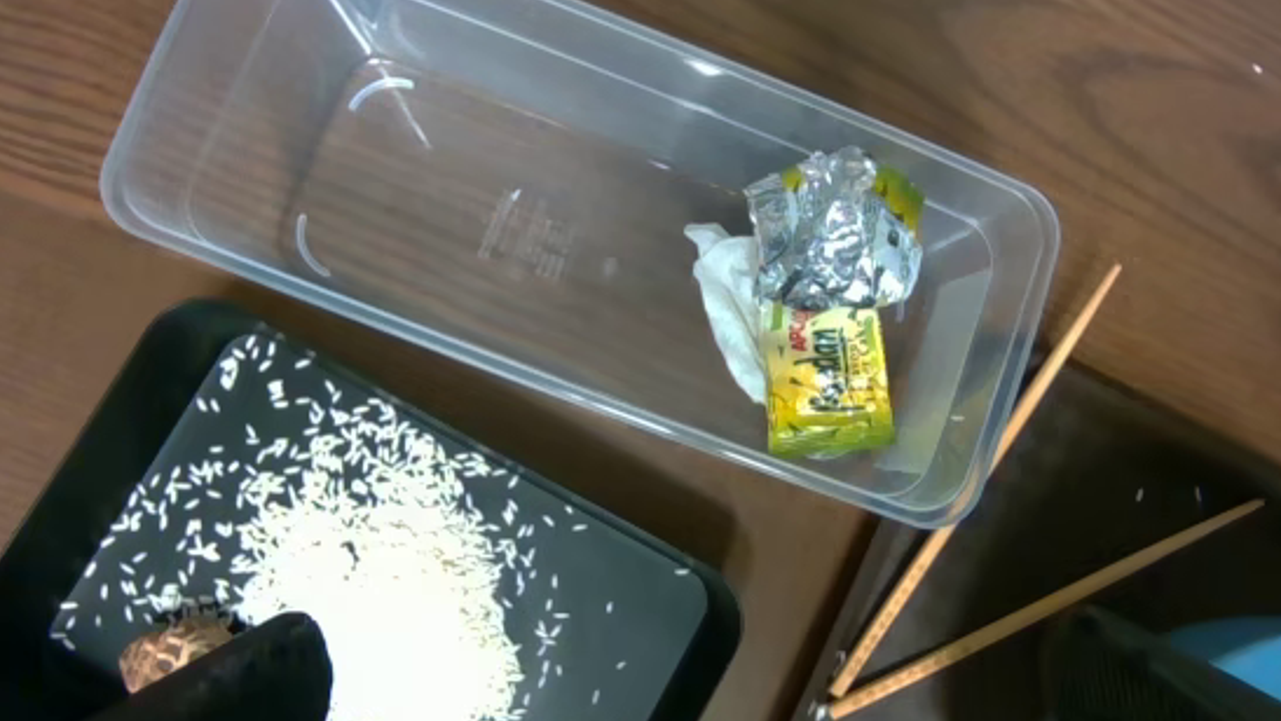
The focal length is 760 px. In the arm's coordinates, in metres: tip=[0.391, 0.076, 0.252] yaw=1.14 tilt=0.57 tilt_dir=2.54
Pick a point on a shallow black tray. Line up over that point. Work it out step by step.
Shallow black tray: at (19, 687)
Going straight down, the gripper lands at: (625, 514)
Offset right in the image ≈ -0.249 m
Offset up in the image ≈ -0.073 m
Image right, in the arm's axes = (cos(yaw), sin(yaw)) = (cos(1.14), sin(1.14)) = (0.418, 0.909)
Image up, in the arm's axes = (-sin(yaw), cos(yaw)) = (-0.909, 0.418)
Move = offset right * image right + offset up * image up = -0.249 * (0.418, 0.909) + (-0.073) * (-0.909, 0.418) = (-0.038, -0.257) m
Goal = tip + move = (0.391, 0.076) + (-0.038, -0.257) = (0.353, -0.181) m
Distance to move = sqrt((-0.038)^2 + (-0.257)^2) = 0.260 m
Lined up to begin with (within 0.02 m)? 0.260 >= 0.02, so no
